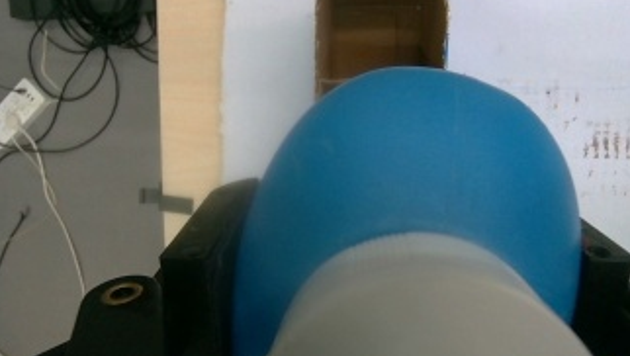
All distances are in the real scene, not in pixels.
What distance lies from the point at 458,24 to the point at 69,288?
1.419 m

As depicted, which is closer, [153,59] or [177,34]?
[177,34]

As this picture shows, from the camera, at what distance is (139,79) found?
4.160ft

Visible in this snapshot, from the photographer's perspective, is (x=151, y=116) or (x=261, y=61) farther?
(x=151, y=116)

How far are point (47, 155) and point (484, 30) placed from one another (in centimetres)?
134.3

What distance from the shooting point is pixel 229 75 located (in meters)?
0.511

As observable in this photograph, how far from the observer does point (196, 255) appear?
75 millimetres

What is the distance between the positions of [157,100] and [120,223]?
15.70 inches

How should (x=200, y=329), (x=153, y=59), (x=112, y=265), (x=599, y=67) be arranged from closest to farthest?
(x=200, y=329), (x=599, y=67), (x=153, y=59), (x=112, y=265)

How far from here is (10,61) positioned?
1.321 meters

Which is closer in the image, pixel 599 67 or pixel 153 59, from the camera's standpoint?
pixel 599 67

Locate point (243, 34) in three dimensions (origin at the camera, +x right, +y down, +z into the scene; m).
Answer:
(-0.083, -0.168, 0.503)

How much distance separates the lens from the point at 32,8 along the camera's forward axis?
1281mm

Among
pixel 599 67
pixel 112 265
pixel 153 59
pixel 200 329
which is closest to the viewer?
pixel 200 329

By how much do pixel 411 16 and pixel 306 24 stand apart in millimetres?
120

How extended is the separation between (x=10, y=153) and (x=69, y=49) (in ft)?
1.262

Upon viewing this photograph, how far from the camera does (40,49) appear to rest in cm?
130.0

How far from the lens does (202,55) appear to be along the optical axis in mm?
523

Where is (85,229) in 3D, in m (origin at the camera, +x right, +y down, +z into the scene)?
(-0.717, 0.163, 1.352)

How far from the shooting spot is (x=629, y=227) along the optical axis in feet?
1.551

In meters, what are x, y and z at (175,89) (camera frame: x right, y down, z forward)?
(-0.172, -0.110, 0.534)

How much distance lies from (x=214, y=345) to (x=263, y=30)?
0.470 metres

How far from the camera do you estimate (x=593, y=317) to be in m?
0.077
